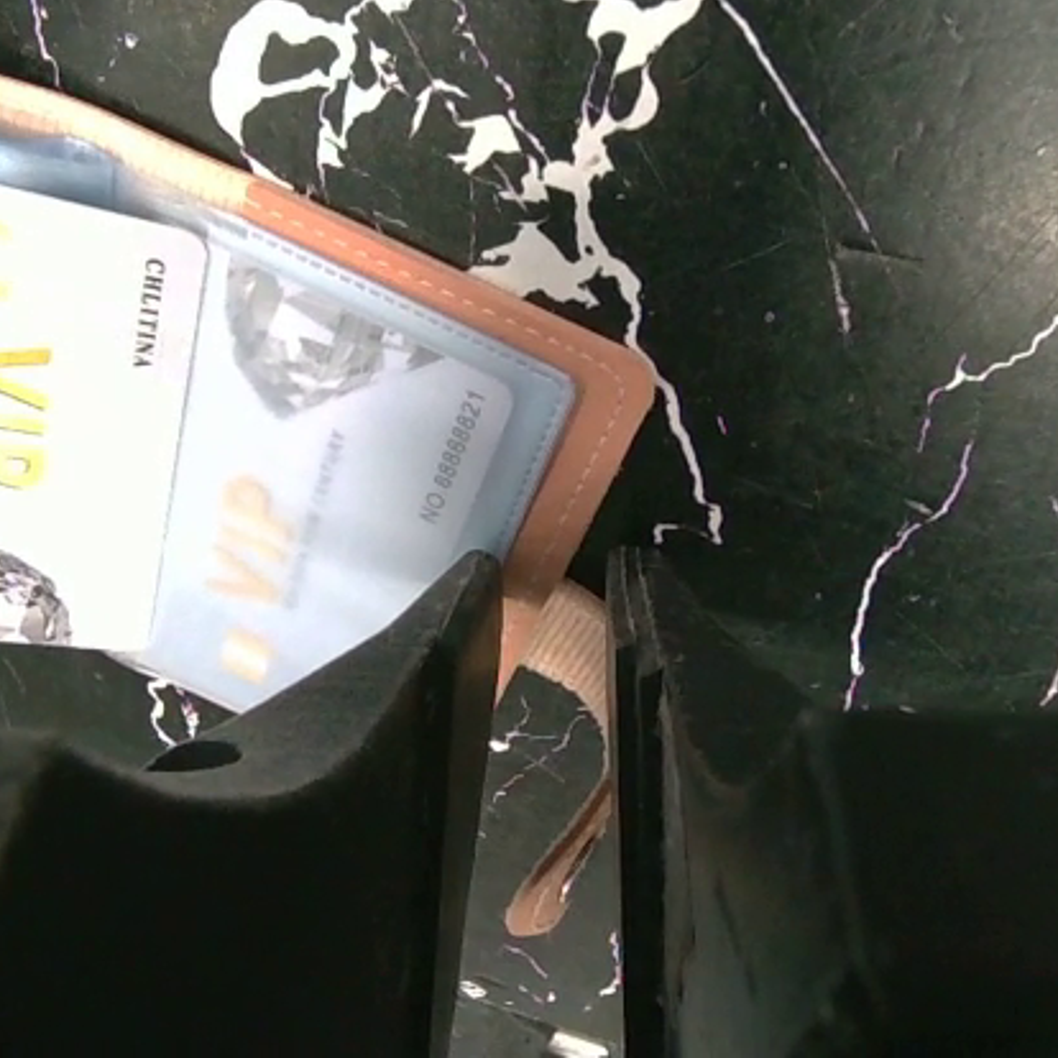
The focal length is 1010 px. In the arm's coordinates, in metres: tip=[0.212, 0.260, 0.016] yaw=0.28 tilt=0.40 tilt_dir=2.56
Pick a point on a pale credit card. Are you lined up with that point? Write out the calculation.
Pale credit card: at (11, 328)
Going straight down, the gripper lands at: (553, 567)
Gap right in the image: about -0.072 m
Gap up in the image: about 0.034 m
Image right, in the arm's axes = (cos(yaw), sin(yaw)) = (cos(0.28), sin(0.28)) = (0.961, 0.276)
Image up, in the arm's axes = (-sin(yaw), cos(yaw)) = (-0.276, 0.961)
Move = gap right * image right + gap up * image up = -0.072 * (0.961, 0.276) + 0.034 * (-0.276, 0.961) = (-0.079, 0.013) m
Goal = tip + move = (0.212, 0.260) + (-0.079, 0.013) = (0.133, 0.273) m
Distance to move = sqrt((-0.079)^2 + 0.013^2) = 0.080 m
Lined up (within 0.02 m)? 0.080 >= 0.02, so no
